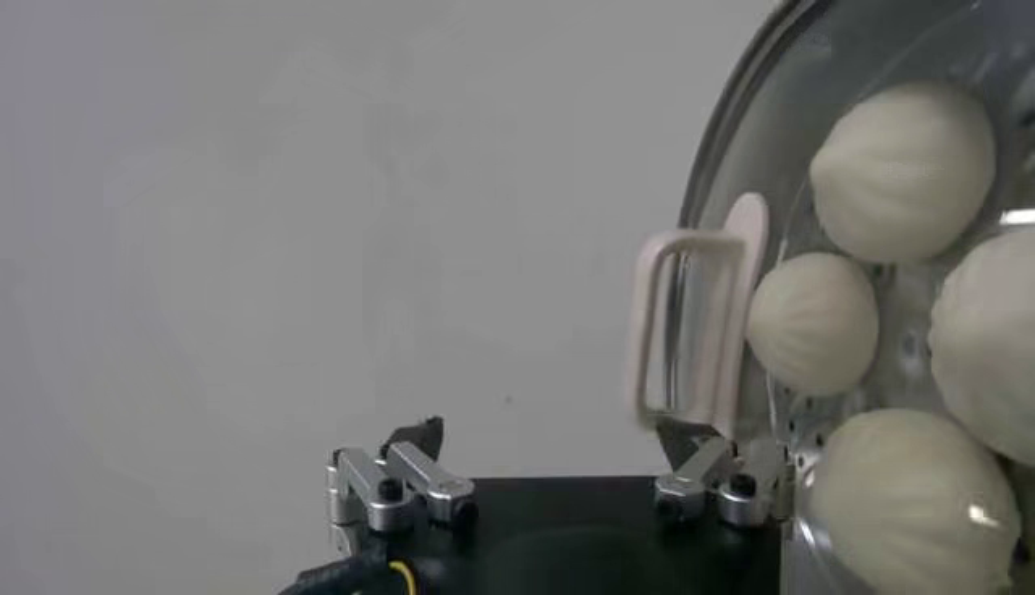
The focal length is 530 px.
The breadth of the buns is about 2.6 inches.
